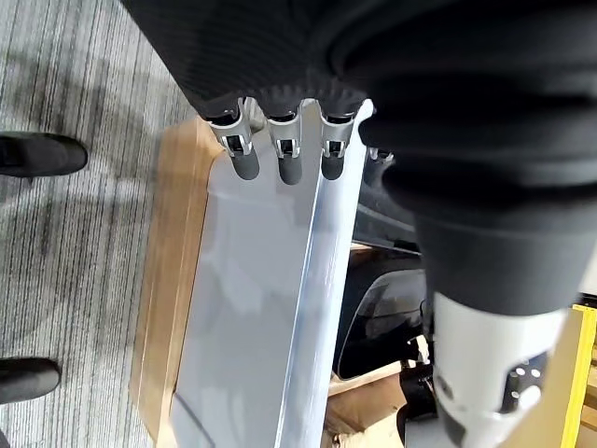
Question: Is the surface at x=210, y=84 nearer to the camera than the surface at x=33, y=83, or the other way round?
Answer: The surface at x=210, y=84

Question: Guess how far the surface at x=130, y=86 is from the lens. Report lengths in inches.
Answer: 21.8 in

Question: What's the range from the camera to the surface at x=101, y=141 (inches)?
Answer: 21.2 in

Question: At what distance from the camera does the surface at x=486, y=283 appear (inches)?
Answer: 2.4 in

